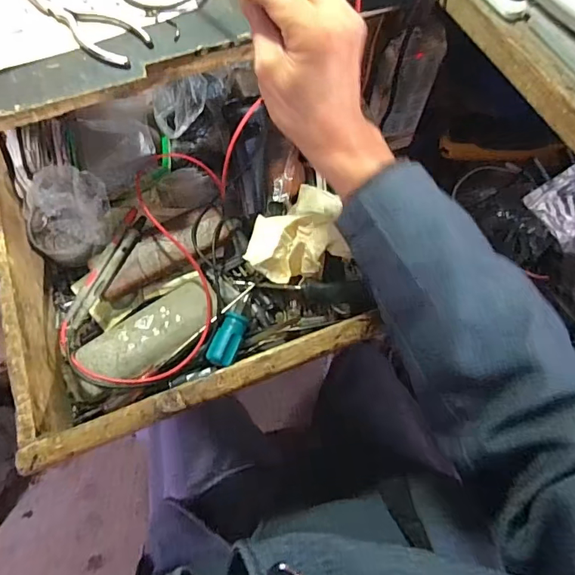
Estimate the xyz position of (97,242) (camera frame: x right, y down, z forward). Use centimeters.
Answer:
(-19.9, -5.2, 48.4)

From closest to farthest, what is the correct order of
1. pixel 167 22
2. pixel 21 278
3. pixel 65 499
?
pixel 167 22, pixel 21 278, pixel 65 499

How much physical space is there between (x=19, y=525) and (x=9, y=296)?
31.17 inches

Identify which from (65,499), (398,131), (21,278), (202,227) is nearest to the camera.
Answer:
(21,278)

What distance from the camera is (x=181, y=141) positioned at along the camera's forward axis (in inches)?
20.73

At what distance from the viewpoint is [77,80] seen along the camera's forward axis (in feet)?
1.218

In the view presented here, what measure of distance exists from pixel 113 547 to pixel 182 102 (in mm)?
907

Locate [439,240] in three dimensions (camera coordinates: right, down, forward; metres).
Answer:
(0.098, -0.036, 0.318)

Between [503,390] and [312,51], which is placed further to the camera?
[503,390]

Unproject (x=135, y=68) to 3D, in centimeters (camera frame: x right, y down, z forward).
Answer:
(-13.4, -19.2, 37.6)

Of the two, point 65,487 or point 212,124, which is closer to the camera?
point 212,124

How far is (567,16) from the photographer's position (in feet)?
1.188

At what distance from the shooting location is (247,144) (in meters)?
0.510

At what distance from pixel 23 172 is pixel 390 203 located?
15.18 inches

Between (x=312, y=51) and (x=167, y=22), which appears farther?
(x=167, y=22)

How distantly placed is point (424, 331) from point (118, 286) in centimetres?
30.3

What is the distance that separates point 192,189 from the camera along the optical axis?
0.523 metres

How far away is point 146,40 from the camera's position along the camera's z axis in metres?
0.379

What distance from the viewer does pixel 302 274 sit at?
1.665 ft

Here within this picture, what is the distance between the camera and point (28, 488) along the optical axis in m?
1.030

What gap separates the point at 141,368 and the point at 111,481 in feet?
2.286

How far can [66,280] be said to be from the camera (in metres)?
0.539

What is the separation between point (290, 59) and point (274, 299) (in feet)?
0.918
